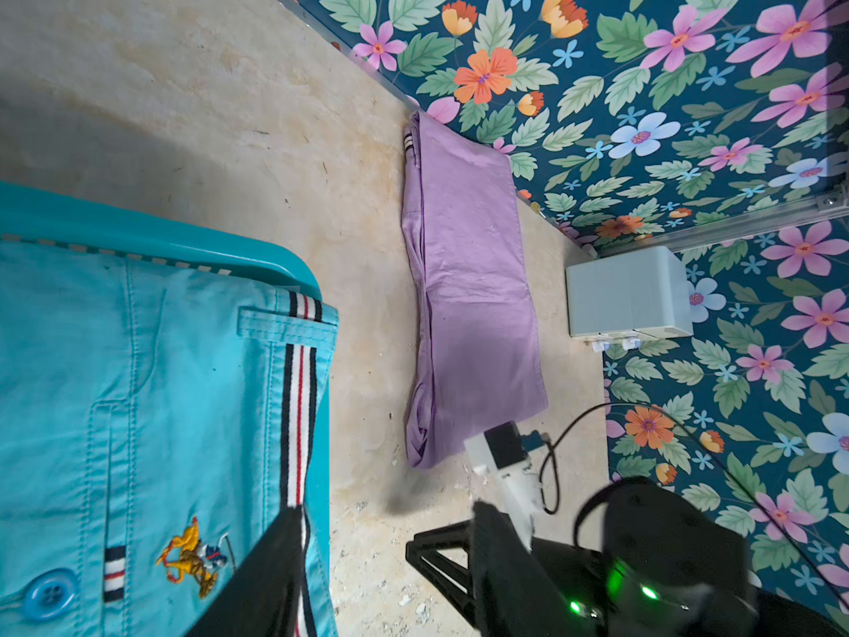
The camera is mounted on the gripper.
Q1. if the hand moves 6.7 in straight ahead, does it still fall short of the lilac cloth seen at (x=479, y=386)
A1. yes

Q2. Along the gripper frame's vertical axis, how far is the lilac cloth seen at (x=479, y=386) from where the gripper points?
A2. 7.7 in down

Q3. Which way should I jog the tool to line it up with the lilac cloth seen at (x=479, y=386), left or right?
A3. right

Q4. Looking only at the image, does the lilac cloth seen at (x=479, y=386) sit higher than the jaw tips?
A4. yes

